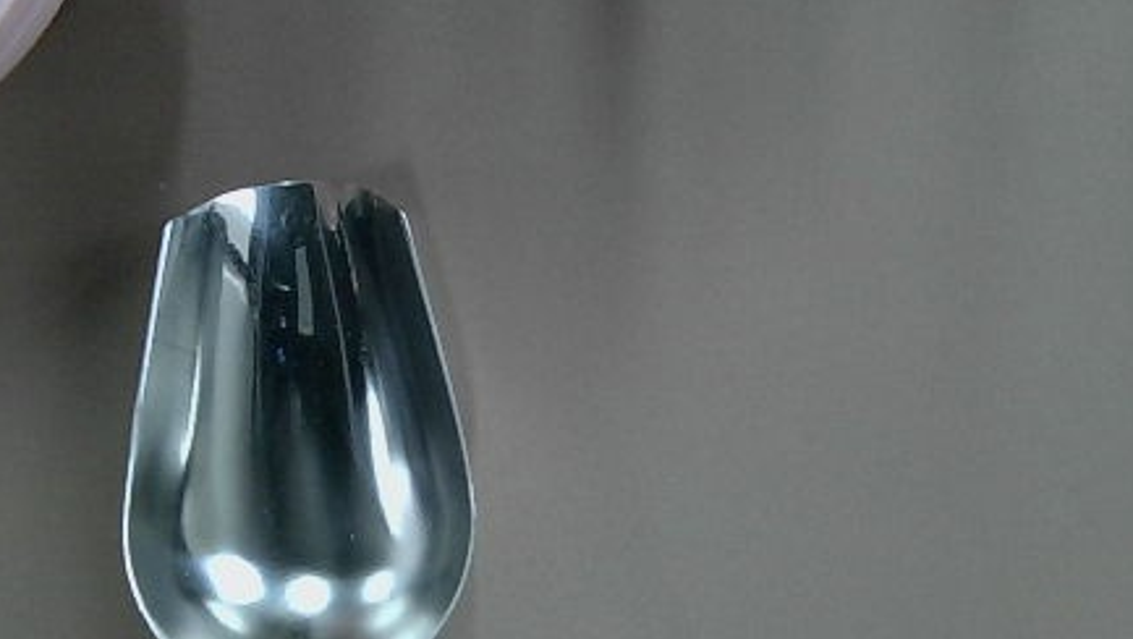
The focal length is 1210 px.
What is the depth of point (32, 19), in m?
0.29
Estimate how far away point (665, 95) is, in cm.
35.7
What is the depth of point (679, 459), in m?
0.37
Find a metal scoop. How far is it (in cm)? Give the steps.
Location: (299, 514)
Endpoints: (135, 592), (442, 622)
Apparent span = √((442 − 135)² + (622 − 592)²) = 308 px
Real span ≈ 8.4 cm
Depth = focal length × real span ÷ apparent span = 1210 × 8.4 ÷ 308 = 33.0 cm
